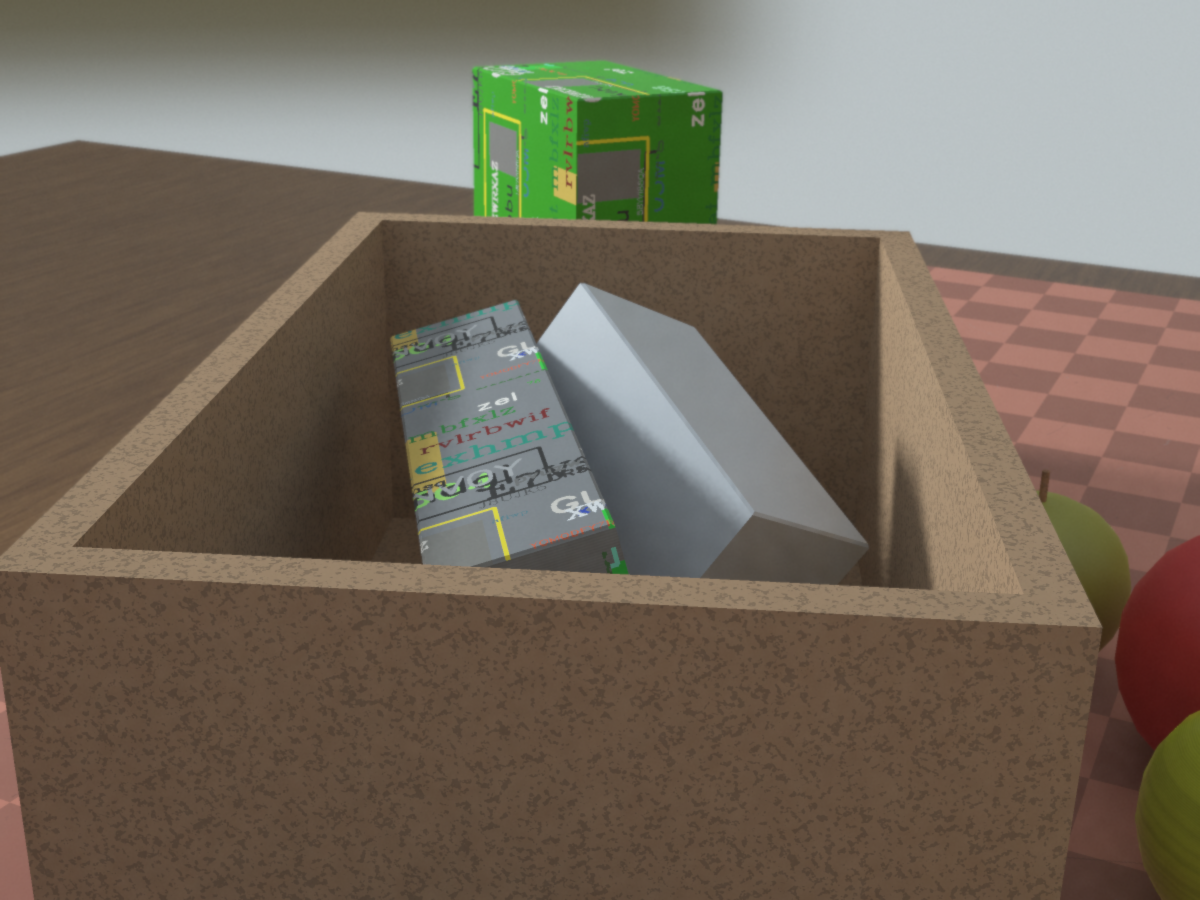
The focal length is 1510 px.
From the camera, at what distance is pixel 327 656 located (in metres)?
0.277

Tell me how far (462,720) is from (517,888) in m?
0.038

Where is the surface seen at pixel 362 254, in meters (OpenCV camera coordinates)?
(-0.081, -0.066, 0.515)

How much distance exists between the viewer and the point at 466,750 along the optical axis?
28.2 cm

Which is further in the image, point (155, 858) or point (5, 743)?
point (5, 743)

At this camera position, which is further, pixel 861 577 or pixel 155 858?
pixel 861 577

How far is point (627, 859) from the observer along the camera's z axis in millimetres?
288

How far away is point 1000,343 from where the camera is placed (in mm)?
822

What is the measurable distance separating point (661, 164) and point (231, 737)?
0.362 meters

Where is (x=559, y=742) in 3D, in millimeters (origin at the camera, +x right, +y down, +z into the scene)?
(-7, 54, 280)

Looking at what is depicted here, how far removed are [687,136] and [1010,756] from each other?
0.370m

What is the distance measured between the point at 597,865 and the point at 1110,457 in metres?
0.447

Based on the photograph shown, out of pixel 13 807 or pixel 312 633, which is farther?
pixel 13 807

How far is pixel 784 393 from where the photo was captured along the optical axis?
21.86 inches

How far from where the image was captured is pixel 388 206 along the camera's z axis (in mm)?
5246

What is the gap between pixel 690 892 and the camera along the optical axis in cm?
29.0

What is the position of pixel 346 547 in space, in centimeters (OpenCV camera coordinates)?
(-8.6, 3.3, 51.1)

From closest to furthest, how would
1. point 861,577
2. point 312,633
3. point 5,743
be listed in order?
1. point 312,633
2. point 5,743
3. point 861,577

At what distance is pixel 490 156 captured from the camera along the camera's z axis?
646mm

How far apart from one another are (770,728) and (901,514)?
181 millimetres

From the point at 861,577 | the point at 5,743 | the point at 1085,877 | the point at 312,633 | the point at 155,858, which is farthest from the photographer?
the point at 861,577

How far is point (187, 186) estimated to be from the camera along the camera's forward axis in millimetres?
5497

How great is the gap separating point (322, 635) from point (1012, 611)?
12.4 centimetres
